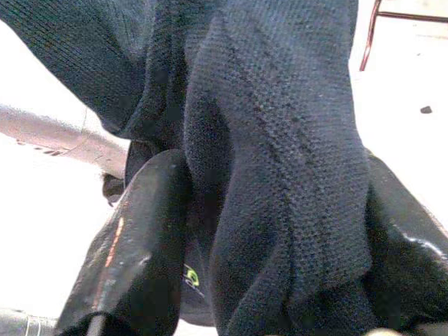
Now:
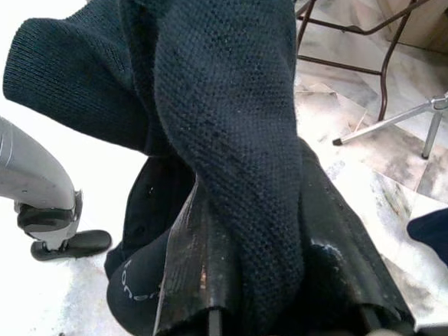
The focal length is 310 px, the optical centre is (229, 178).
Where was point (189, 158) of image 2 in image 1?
on the gripper
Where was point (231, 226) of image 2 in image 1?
on the gripper
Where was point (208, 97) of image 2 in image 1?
moved
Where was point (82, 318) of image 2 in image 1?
hidden
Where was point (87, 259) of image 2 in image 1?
hidden
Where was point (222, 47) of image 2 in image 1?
moved
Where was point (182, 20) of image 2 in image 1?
moved
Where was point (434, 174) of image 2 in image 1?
out of view
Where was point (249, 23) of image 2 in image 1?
moved
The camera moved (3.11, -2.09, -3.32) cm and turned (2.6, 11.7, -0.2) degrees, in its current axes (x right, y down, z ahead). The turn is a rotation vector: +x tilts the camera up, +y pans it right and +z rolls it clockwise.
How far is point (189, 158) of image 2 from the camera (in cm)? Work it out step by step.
Match in image 1: it moves with the camera, so can't triangulate
Depth: about 5.8 cm
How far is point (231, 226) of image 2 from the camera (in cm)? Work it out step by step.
Match in image 1: it moves with the camera, so can't triangulate
Depth: about 5.7 cm
